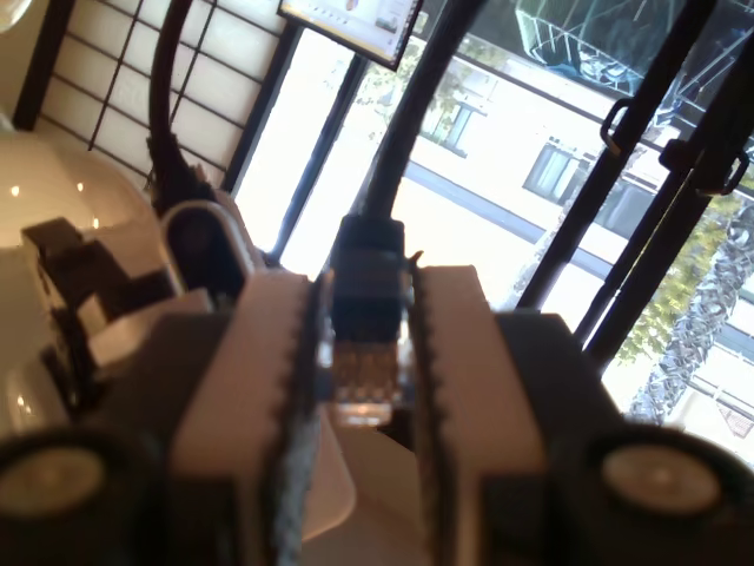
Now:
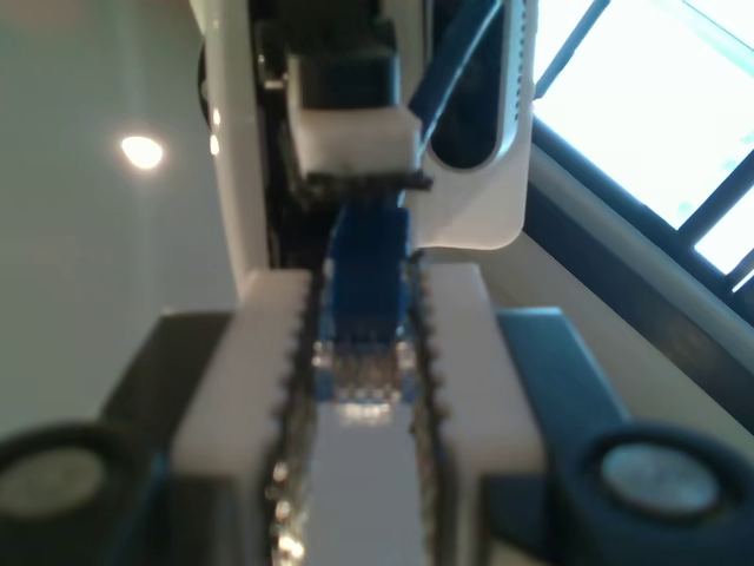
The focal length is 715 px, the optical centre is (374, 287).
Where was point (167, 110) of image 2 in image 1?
out of view
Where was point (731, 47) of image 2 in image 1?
[484, 212]
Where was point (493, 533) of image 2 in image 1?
on the gripper
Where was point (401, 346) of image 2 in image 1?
moved
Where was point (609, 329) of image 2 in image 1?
hidden
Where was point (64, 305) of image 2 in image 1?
out of view
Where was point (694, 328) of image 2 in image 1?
hidden
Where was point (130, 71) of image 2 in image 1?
out of view
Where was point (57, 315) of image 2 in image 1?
out of view
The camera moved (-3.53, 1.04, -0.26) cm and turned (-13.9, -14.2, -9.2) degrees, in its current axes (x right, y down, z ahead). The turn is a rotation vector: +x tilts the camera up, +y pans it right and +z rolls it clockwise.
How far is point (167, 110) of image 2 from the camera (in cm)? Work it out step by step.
Same point in image 1: out of view, so can't triangulate
Depth ~ 259.2 cm
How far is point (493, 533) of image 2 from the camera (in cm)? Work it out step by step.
Same point in image 1: it moves with the camera, so can't triangulate
Depth ~ 7.0 cm
